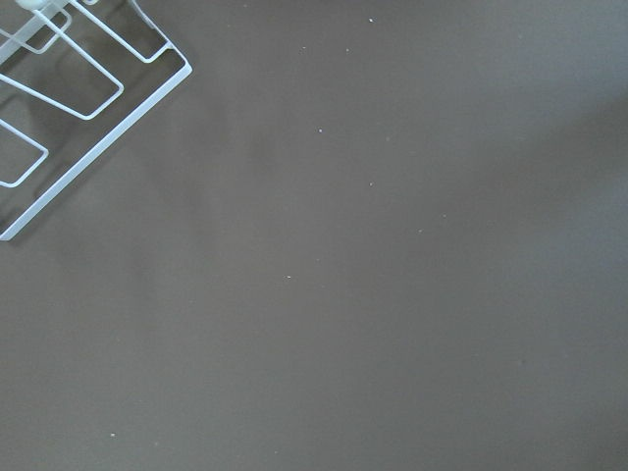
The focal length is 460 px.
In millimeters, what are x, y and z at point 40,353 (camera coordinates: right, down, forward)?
(-237, 100, 395)

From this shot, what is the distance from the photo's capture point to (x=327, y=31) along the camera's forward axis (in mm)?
409

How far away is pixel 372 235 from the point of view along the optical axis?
398mm

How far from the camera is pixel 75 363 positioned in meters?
0.394

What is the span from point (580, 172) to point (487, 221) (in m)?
0.093

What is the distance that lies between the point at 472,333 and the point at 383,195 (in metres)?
0.141

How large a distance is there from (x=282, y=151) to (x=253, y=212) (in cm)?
5.9

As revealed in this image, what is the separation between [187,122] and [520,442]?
1.311 feet

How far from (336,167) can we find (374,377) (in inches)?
7.28

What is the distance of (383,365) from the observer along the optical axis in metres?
0.392

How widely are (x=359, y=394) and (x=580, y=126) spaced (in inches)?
12.01

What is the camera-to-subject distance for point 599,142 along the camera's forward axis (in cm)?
40.1

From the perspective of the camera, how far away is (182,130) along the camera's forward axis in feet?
1.330

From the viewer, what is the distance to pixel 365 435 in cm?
38.9

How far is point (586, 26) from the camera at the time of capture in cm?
40.7

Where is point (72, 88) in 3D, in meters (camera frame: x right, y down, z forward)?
(-0.217, -0.134, 0.408)

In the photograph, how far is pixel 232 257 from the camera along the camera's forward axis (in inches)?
15.69

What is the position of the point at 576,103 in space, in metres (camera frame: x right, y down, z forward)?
(0.232, -0.119, 0.403)
